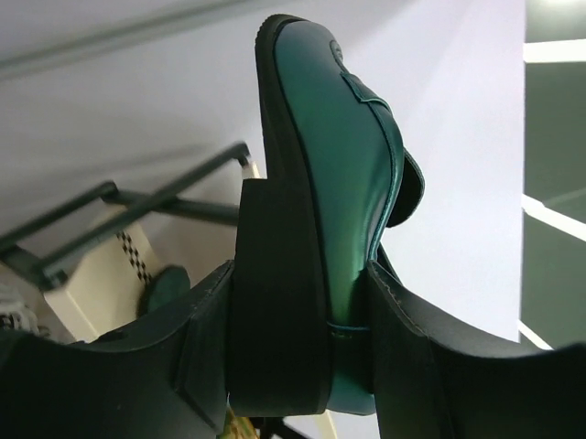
Say which is more distant from the camera: the point at (159, 208) or the point at (261, 357).
=> the point at (159, 208)
How far back from the lens is the point at (313, 60)? Roughly is fine.
=> about 17 cm
What's the z-distance of the point at (330, 176) from the camera? Roughly is fine.
=> about 14 cm
farther from camera: the point at (44, 277) or the point at (103, 159)?
=> the point at (103, 159)
Find the real distance, not the image one, between the point at (330, 176) and the point at (44, 277). Roughly is fine.
=> about 32 cm
Looking at this photo, what's the depth of the point at (126, 341)? Roughly is fine.
=> about 6 cm
